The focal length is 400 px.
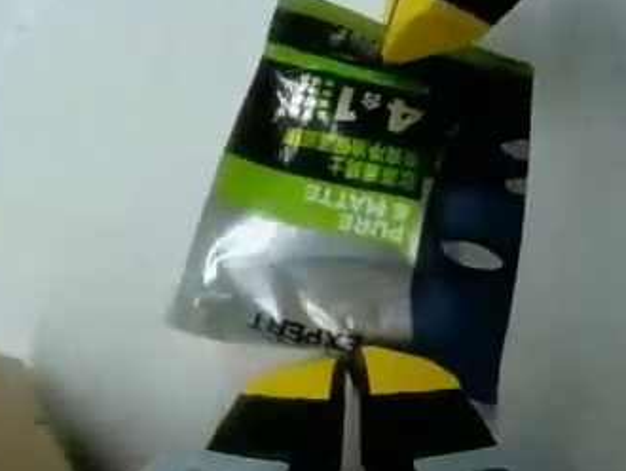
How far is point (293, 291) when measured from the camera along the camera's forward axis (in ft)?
0.466

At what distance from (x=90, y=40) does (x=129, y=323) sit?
183mm

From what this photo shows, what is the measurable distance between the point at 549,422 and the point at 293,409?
4.05 inches

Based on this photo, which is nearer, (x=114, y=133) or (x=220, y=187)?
(x=220, y=187)

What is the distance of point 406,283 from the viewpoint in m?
0.139

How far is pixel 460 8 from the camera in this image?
0.338 ft

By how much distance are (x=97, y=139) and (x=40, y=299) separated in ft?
0.300

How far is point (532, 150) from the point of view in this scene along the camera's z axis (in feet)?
0.460

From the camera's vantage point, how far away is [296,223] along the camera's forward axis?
0.146 m

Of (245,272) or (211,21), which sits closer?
(245,272)

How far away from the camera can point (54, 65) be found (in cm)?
21.7

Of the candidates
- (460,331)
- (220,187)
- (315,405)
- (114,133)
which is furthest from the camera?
(114,133)

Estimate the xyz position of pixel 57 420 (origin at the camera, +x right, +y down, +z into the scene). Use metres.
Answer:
(-0.133, 0.101, 0.161)

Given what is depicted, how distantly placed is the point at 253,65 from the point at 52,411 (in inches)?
8.14

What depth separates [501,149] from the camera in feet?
0.464

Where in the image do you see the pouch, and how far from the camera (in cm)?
(367, 211), 14.5 cm

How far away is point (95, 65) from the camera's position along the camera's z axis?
0.671ft

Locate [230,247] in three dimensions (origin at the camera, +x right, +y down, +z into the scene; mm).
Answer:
(-31, 5, 149)
